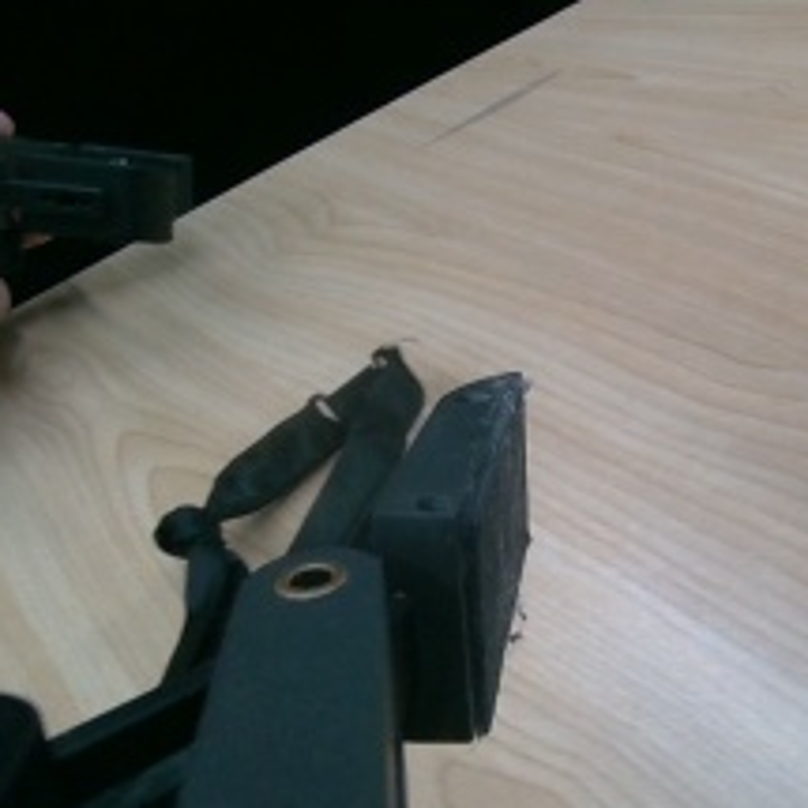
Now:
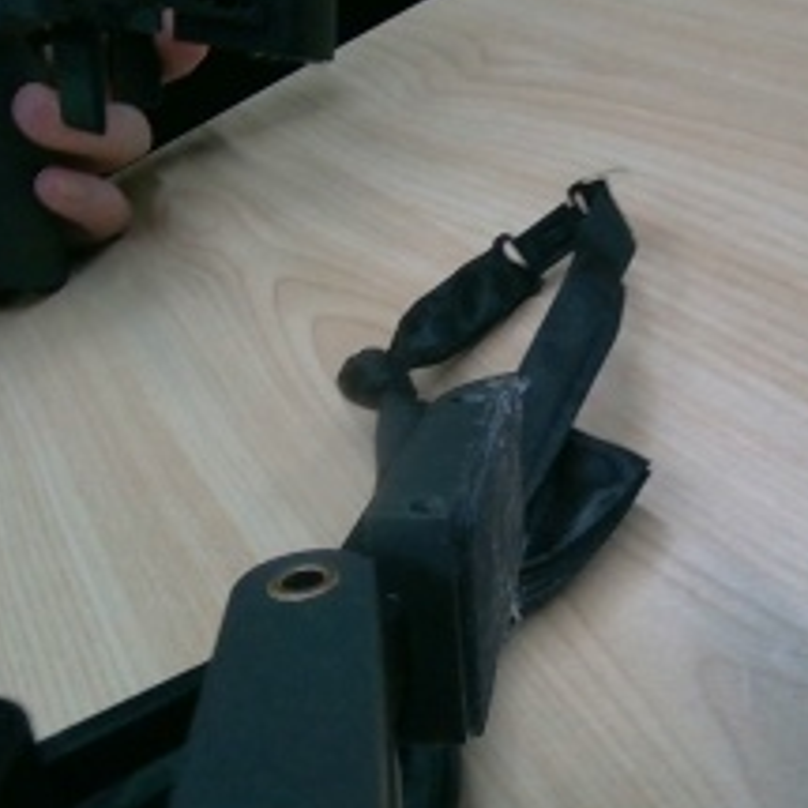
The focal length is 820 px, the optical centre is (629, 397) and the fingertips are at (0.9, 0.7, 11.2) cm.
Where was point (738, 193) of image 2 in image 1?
[527, 348]
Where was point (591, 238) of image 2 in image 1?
[381, 400]
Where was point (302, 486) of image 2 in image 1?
[125, 630]
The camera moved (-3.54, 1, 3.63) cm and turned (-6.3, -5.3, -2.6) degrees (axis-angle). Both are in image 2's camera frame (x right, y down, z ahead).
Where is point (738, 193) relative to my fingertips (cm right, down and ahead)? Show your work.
Match in image 1: (527, 348)
Lens distortion: small
Without the rotation = (527, 348) rotated by (6.3, 5.3, 2.6) degrees = (607, 254)
Disparity in x = 607 - 738 = -131 px
Pixels from centre = 607 - 629 = -22 px
Depth = (focal length * move right - pixels from centre * move ahead) / disparity = (820 * (-3.54) - (-22) * 3.63) / (-131) = (-2902.8 - (-79.86)) / (-131) = -2822.94 / (-131) = 21.5 cm
Right of the camera = (x - centre x) * depth / focal length = (738 - 629) * 21.5 / 820 = 2.9 cm
Down from the camera = (y - centre y) * depth / focal length = (193 - 397) * 21.5 / 820 = -5.3 cm
Offset = (right, down, depth) - fingertips = (2.9, -5.3, 21.5) - (0.9, 0.7, 11.2) = (2.0, -6.0, 10.3) cm
Would closing now pinch that exact spot? no
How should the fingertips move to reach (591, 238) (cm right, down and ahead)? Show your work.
Match in image 1: (381, 400)
Lens distortion: small
Without the rotation = (381, 400) rotated by (6.3, 5.3, 2.6) degrees = (463, 301)
Disparity in x = 463 - 591 = -128 px
Pixels from centre = 463 - 629 = -166 px
Depth = (focal length * move right - pixels from centre * move ahead) / disparity = (820 * (-3.54) - (-166) * 3.63) / (-128) = (-2902.8 - (-602.58)) / (-128) = -2300.22 / (-128) = 18.0 cm
Right of the camera = (x - centre x) * depth / focal length = (591 - 629) * 18.0 / 820 = -0.8 cm
Down from the camera = (y - centre y) * depth / focal length = (238 - 397) * 18.0 / 820 = -3.5 cm
Offset = (right, down, depth) - fingertips = (-0.8, -3.5, 18.0) - (0.9, 0.7, 11.2) = (-1.7, -4.2, 6.8) cm
Would closing now pinch that exact spot? no
